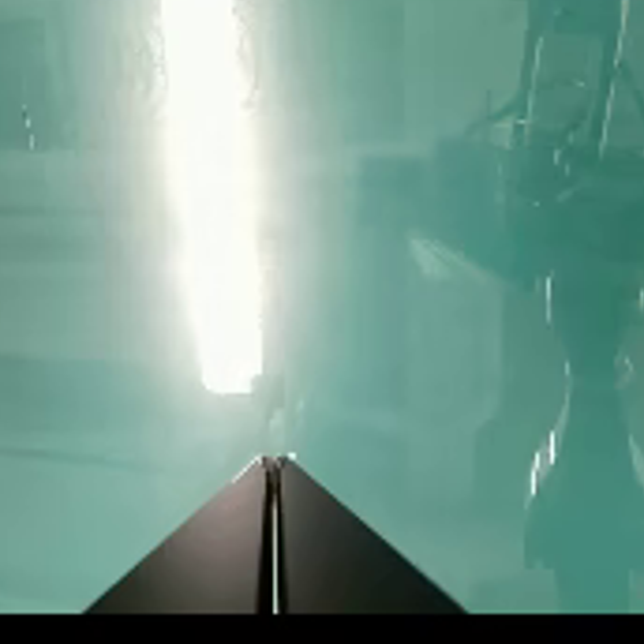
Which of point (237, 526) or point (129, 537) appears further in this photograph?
point (129, 537)

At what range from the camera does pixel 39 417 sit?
0.289 meters

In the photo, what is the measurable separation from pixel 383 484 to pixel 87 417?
0.101 m

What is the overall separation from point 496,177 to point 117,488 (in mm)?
162

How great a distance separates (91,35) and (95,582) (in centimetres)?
19.1

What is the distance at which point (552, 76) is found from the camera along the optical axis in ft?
0.736

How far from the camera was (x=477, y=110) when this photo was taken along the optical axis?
0.755ft

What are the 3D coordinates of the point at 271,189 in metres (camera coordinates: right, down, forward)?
(-0.015, -0.038, 0.247)

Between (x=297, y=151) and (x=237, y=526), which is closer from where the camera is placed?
(x=237, y=526)

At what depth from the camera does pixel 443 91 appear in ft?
0.755

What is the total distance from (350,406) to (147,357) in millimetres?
67

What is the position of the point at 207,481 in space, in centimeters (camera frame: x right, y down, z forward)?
(-3.8, 5.3, 28.4)

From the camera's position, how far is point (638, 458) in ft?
0.844

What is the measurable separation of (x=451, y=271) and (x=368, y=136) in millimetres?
44

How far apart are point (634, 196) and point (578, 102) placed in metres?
0.028

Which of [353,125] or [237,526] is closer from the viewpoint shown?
[237,526]

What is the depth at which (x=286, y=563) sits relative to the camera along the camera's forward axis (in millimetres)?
136

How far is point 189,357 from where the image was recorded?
0.270m

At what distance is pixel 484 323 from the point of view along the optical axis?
0.251m

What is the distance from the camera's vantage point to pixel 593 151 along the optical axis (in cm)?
22.9

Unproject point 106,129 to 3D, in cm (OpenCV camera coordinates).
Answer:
(-6.3, -5.7, 24.8)
